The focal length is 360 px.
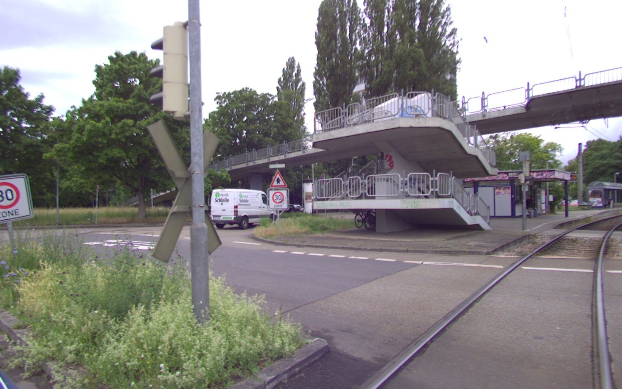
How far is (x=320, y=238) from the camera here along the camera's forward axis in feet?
49.3

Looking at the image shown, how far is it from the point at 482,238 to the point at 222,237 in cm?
1129

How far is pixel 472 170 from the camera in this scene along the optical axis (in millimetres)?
17447

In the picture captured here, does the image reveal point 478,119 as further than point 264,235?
Yes

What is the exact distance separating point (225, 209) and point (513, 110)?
15702 mm

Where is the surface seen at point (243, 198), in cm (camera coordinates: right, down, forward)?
(-399, 23, 2137)

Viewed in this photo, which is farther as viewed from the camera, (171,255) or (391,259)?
(171,255)

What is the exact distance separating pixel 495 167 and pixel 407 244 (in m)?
8.87

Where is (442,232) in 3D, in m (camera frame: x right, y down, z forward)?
(5.79, 1.63, 16.42)

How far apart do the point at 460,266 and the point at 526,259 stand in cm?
260

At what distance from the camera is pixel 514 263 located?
8.98m

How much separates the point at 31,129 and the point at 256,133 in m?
20.7

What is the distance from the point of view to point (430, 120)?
1326 centimetres

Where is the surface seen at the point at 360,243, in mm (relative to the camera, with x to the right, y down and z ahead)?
(1740, 1688, 13030)

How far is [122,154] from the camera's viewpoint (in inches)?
986

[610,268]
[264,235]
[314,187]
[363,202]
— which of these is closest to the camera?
[610,268]

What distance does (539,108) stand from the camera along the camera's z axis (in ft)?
59.3

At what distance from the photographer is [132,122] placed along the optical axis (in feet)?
82.7

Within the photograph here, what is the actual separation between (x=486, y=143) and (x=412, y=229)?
16.5 ft

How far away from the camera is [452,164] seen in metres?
17.3

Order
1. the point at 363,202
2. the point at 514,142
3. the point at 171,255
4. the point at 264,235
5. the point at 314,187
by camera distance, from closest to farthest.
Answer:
1. the point at 171,255
2. the point at 363,202
3. the point at 264,235
4. the point at 314,187
5. the point at 514,142

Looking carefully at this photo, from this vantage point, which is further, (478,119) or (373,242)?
(478,119)

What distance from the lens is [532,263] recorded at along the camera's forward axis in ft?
30.0
